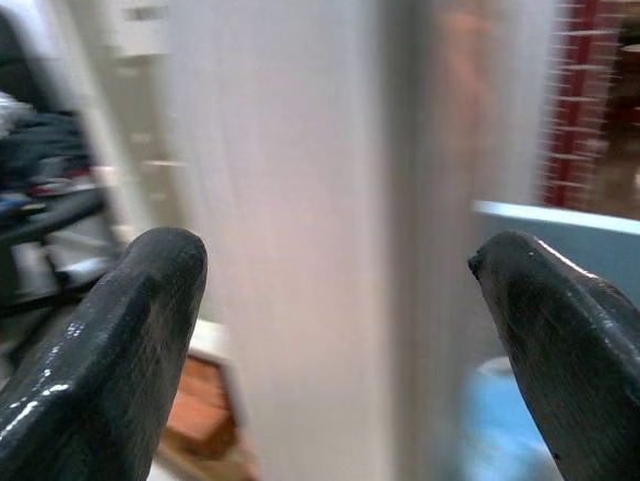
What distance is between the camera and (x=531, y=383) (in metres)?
0.08

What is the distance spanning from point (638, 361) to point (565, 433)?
0.02 metres

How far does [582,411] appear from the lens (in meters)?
0.07

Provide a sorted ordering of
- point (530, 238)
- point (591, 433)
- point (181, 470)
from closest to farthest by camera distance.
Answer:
point (591, 433)
point (530, 238)
point (181, 470)

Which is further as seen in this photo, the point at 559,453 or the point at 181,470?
the point at 181,470

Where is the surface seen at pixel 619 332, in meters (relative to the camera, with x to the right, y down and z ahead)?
(0.044, 0.013, 0.065)

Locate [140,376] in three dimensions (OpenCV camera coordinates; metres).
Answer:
(-0.027, 0.020, 0.067)

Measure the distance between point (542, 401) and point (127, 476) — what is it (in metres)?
0.07

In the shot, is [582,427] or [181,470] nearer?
[582,427]

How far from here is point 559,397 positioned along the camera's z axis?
0.07m

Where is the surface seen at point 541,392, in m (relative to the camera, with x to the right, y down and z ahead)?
(0.037, 0.025, 0.075)

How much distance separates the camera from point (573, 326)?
0.07m

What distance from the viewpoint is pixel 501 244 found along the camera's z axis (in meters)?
0.09

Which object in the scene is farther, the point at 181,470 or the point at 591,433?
the point at 181,470

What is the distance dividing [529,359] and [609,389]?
19mm

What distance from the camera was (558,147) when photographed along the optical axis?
0.83 metres

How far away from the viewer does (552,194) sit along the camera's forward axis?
0.87m

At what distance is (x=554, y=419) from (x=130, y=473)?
0.218ft

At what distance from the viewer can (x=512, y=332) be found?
8.6 centimetres

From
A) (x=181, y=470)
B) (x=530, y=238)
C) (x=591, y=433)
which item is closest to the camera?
(x=591, y=433)

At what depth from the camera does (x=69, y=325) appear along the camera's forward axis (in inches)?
2.65

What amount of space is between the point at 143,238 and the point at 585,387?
0.09m

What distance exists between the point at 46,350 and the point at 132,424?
0.02 meters
